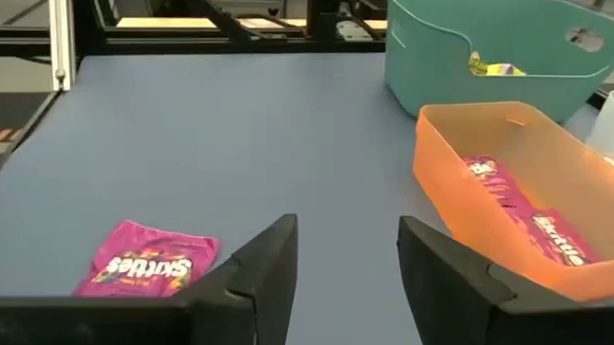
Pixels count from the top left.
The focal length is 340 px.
Quick one: how much further out is the spot at pixel [362, 35] than the spot at pixel [351, 253]?
(a) 64.8 cm
(b) 32.4 cm
(c) 16.2 cm
(b)
What depth does the camera see the spot at pixel [463, 258] at?
(a) 2.0 cm
(b) 3.9 cm
(c) 7.5 cm
(c)
Looking at this photo, what's the depth of the spot at pixel [176, 168]?
(a) 49.2 cm
(b) 73.1 cm
(c) 108.7 cm
(d) 33.1 cm
(d)
The spot at pixel [13, 77] — depth?
(a) 96.7 cm
(b) 211.8 cm
(c) 44.1 cm
(b)
If you measured straight from the spot at pixel [362, 35] to the spot at pixel [13, 77] with a ruler, what would you get?
(a) 413.2 cm
(b) 243.3 cm
(b)
How far from the spot at pixel [351, 253] is the spot at pixel [463, 258]?
(a) 29.5 cm
(b) 19.8 cm
(b)
Which is closest to the camera between the spot at pixel [150, 280] and the spot at pixel [322, 84]?
(a) the spot at pixel [322, 84]
(b) the spot at pixel [150, 280]
(b)
